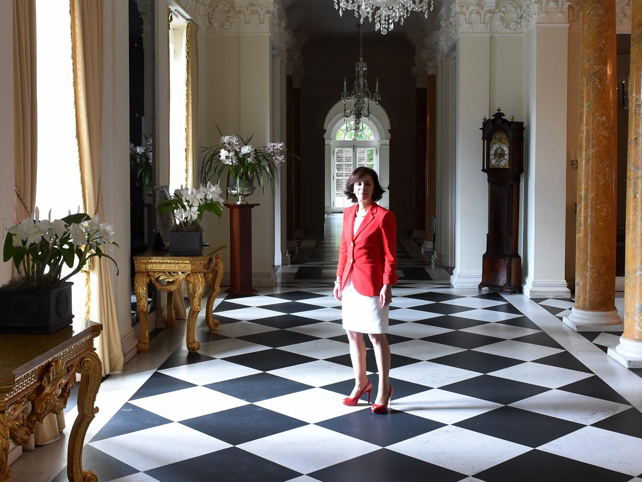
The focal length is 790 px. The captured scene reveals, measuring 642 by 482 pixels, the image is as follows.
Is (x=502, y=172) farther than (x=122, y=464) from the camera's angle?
Yes

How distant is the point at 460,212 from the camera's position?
11724 mm

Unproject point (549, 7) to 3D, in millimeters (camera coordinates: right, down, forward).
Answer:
(3154, -3215, 10642)

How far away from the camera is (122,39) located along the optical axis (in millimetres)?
7351

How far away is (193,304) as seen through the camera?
7.53m

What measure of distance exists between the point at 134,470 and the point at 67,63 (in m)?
3.22

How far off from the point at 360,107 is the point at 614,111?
393 inches

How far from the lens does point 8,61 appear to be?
4845 mm

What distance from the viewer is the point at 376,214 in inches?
214

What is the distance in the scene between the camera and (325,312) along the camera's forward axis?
9.75 metres

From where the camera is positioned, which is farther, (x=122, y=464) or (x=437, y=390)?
(x=437, y=390)

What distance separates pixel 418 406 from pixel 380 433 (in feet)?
2.31

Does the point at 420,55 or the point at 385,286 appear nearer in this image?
the point at 385,286

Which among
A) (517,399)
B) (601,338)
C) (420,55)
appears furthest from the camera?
(420,55)

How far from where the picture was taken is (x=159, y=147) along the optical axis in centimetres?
900

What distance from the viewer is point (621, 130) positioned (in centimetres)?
1255

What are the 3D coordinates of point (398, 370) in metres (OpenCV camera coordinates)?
(0.68, 1.14, 6.89)

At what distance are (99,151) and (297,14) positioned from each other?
11087 mm

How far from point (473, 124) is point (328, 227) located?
12.2 meters

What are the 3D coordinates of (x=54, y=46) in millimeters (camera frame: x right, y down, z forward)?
(-2074, -1517, 6216)

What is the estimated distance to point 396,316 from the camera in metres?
9.54

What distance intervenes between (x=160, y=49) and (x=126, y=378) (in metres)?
4.03

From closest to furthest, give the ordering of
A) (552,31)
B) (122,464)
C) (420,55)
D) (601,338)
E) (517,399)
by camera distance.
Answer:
(122,464) < (517,399) < (601,338) < (552,31) < (420,55)
